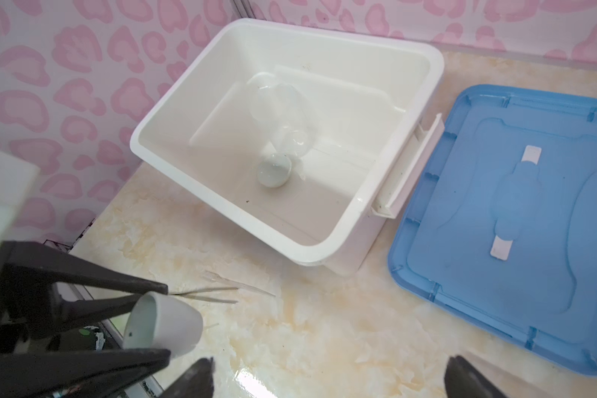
the small white cup at (168,325) side-to-side offset (inches; use signs: + is right) ... -4
distance, fingertips to the ribbed blue lid at (536,234) (inches) ... 13
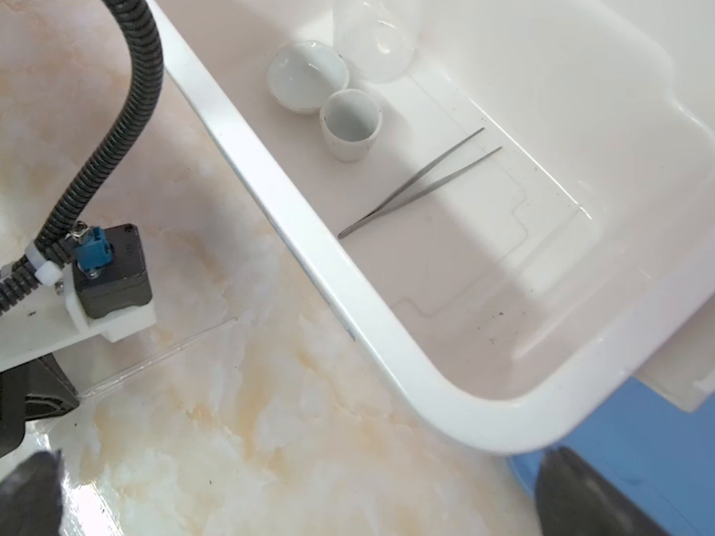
the white bin at (471,434) side-to-side offset (inches; count right as positive) ... +2
distance, fingertips to the tweezers at (389,202) (inches) ... 11
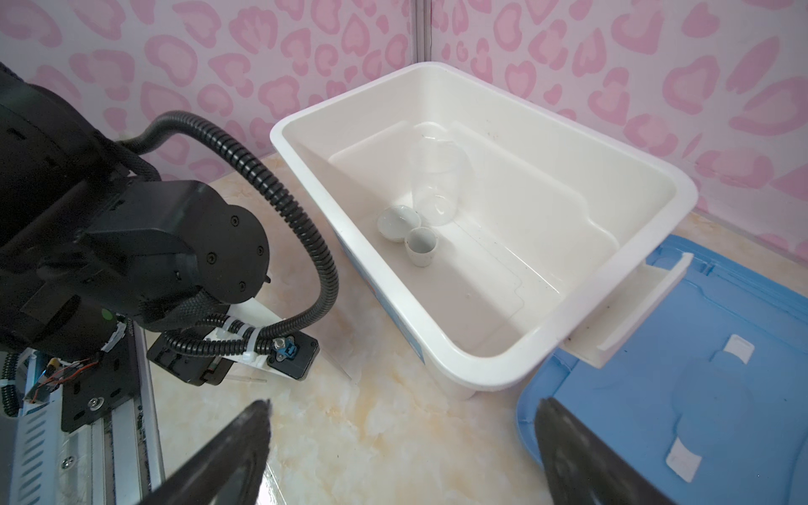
the flat blue lid at (721,393) side-to-side offset (inches; positive means right) ... +12
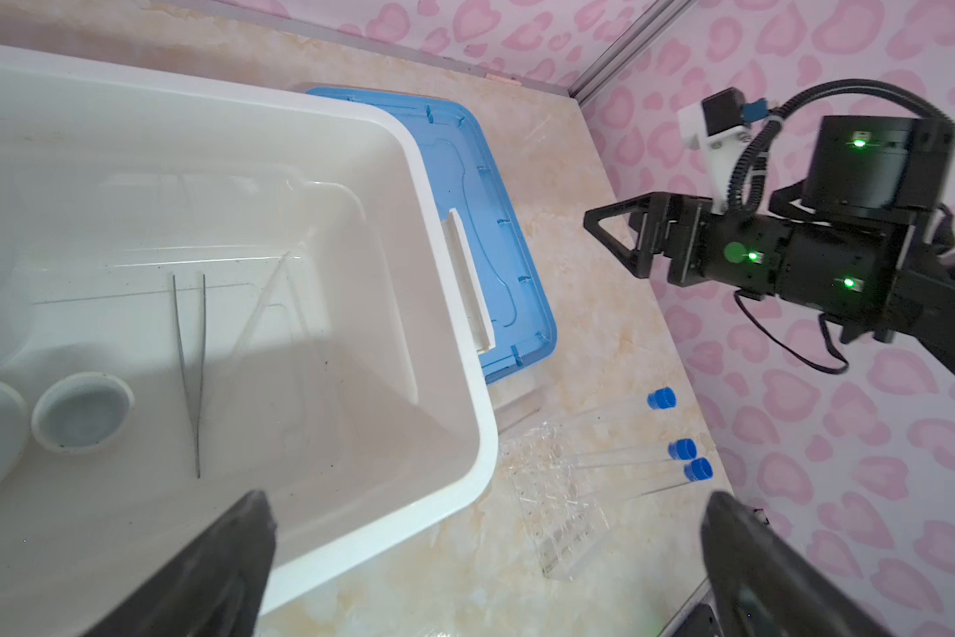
the bin at (372,250) side-to-side offset (inches; positive means right) ... -3
